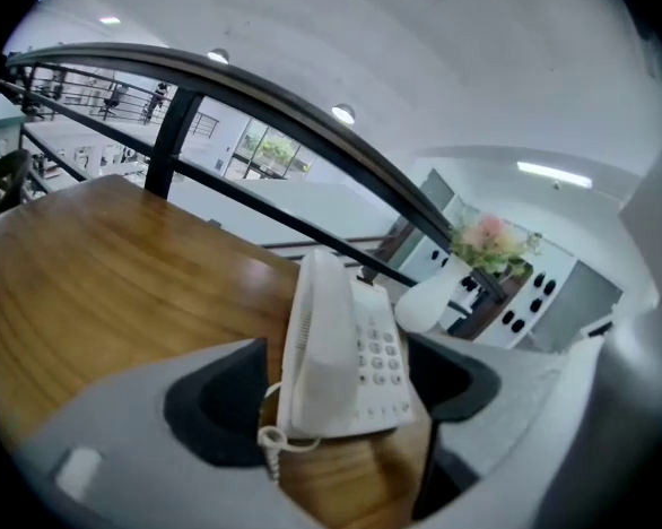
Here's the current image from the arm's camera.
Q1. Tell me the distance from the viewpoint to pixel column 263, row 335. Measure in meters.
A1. About 0.195 m.

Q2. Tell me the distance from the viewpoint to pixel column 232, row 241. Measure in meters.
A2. About 0.303 m.

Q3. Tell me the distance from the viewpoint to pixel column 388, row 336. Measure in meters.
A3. About 0.226 m.

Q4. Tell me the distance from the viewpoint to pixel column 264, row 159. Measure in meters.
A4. About 5.503 m.

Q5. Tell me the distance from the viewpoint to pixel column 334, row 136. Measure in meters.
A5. About 0.303 m.

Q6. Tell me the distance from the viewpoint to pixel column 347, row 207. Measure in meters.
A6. About 2.180 m.

